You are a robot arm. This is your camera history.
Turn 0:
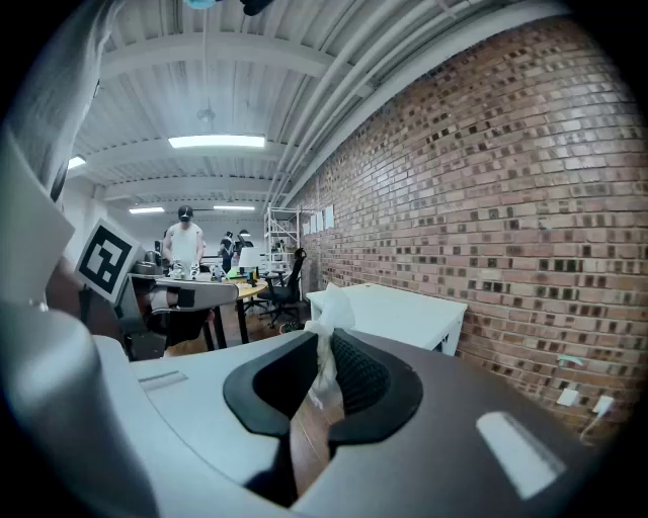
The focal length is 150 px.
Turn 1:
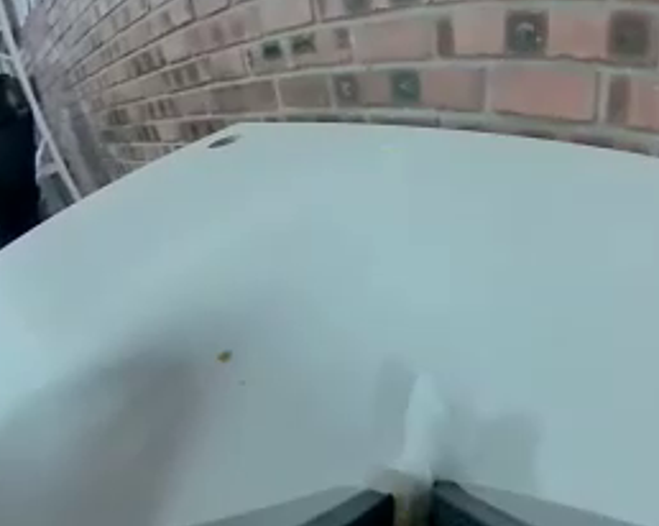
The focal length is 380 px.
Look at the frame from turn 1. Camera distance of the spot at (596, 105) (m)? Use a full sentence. From the lens, the spot at (596, 105) is about 0.31 m away.
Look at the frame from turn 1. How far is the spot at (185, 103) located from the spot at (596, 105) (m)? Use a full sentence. The vector from the spot at (185, 103) to the spot at (596, 105) has a length of 0.82 m.
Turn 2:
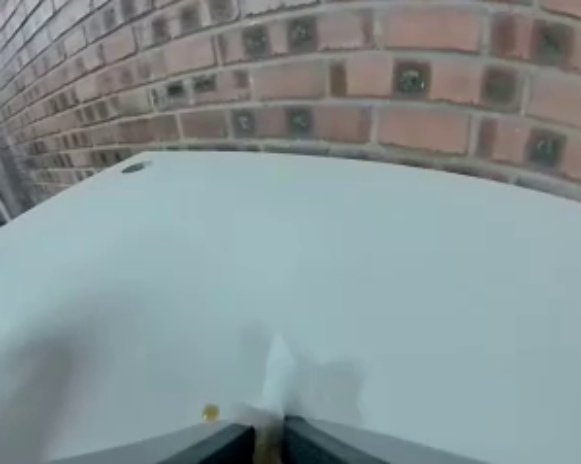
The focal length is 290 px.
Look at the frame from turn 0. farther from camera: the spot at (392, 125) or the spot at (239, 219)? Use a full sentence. Of the spot at (392, 125) and the spot at (239, 219), the camera is farther from the spot at (239, 219).
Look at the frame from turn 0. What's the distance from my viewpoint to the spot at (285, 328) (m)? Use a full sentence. The camera sees the spot at (285, 328) at a depth of 1.86 m.
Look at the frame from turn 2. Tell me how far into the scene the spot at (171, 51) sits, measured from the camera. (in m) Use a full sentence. The spot at (171, 51) sits 0.46 m from the camera.
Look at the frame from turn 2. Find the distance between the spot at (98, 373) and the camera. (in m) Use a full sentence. Measured from the camera, the spot at (98, 373) is 0.14 m away.
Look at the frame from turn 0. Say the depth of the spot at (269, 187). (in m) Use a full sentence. The depth of the spot at (269, 187) is 3.34 m.
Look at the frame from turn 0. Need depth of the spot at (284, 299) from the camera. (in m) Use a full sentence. The camera sees the spot at (284, 299) at a depth of 2.00 m.
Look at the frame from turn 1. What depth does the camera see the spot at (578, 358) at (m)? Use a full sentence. The z-distance from the camera to the spot at (578, 358) is 0.14 m.
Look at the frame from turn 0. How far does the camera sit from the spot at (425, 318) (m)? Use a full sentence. The depth at the spot at (425, 318) is 0.56 m.
